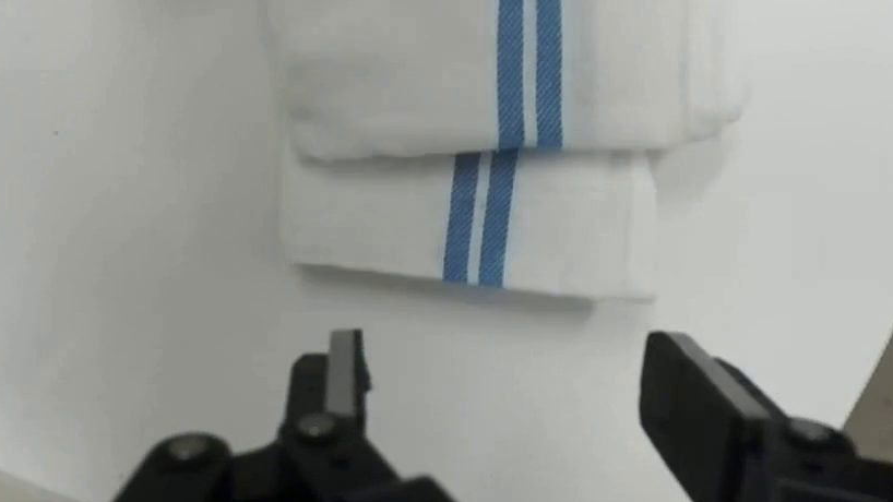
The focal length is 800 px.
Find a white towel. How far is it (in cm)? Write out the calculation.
Location: (502, 22)
Opposite edges: (280, 96), (741, 96)
Span in pixels = 741 - 280 = 461 px
True span ≈ 18.0 cm
Distance = focal length · true span / span in pixels = 800 · 18.0 / 461 = 31.2 cm
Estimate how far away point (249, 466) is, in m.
0.123
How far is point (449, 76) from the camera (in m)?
0.299
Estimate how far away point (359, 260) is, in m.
0.336
